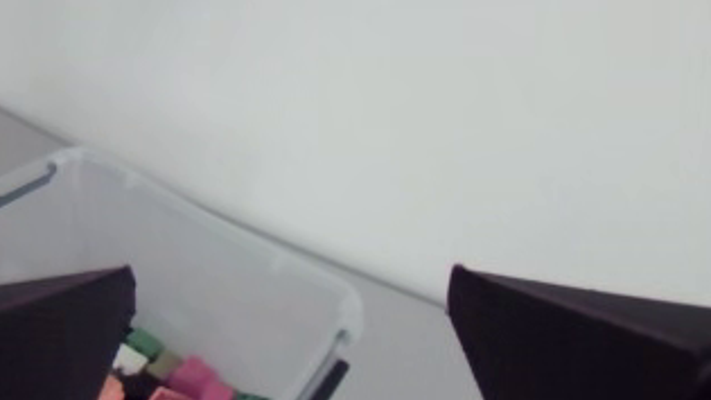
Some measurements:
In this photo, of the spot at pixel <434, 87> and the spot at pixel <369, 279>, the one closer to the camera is the spot at pixel <434, 87>.
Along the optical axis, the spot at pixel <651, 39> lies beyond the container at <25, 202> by 6.6 centimetres.
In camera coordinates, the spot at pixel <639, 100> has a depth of 45.4 centimetres.
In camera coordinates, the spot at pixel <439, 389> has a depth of 50.8 centimetres.
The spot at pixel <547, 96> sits 48.3 centimetres from the camera.
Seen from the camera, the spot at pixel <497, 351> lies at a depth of 8.8 centimetres.
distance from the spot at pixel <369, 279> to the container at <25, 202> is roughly 41.2 centimetres
